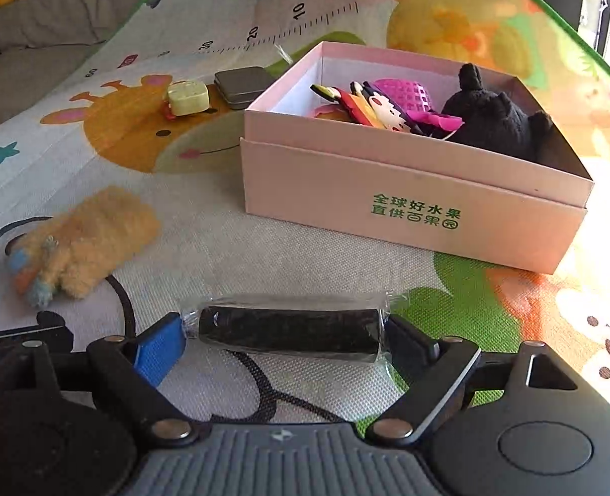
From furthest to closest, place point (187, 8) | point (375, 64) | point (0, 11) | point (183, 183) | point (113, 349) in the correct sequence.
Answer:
point (0, 11) > point (187, 8) > point (375, 64) > point (183, 183) > point (113, 349)

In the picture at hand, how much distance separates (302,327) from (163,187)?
17.3 cm

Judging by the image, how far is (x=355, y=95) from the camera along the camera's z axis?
0.734 ft

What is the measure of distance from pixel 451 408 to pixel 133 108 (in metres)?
0.41

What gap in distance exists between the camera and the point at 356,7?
1.455 ft

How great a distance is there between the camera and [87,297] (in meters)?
0.18

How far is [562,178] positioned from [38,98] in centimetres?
105.8

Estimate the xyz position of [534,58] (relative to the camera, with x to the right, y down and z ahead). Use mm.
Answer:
(273, -215, 336)

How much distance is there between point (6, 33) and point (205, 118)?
191.7 centimetres

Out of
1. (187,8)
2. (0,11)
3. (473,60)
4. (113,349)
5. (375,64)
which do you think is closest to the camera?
(113,349)

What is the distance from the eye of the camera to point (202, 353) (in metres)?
0.16

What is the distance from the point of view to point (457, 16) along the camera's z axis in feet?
1.23

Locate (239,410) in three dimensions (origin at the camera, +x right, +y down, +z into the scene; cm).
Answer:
(-2.6, 6.6, 14.1)

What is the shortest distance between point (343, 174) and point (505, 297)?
11.5cm

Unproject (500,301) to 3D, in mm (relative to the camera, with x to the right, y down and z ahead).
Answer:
(109, 30, 187)

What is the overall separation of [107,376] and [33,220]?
8.65 inches

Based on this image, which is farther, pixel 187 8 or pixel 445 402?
pixel 187 8

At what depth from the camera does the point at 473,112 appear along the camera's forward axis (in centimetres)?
21.2

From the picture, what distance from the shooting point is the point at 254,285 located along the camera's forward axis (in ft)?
0.63

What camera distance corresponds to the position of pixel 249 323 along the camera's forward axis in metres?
0.13

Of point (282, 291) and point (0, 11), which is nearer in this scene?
point (282, 291)

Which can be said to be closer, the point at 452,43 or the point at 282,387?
the point at 282,387

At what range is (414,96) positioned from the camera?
28.5 cm
